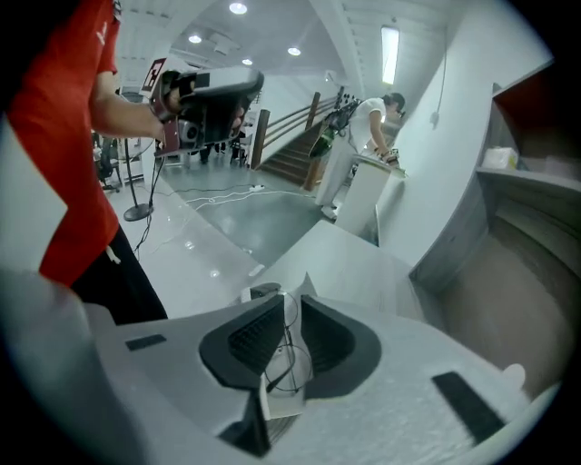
Nearer to camera: the point at (336, 250), or the white counter at pixel (367, 194)?
point at (336, 250)

How far is the point at (339, 161) away from the point at (265, 143) (meters)? Leave out the unit.
2.32

Which sits further from the lens, the point at (267, 142) or the point at (265, 235)?
point at (267, 142)

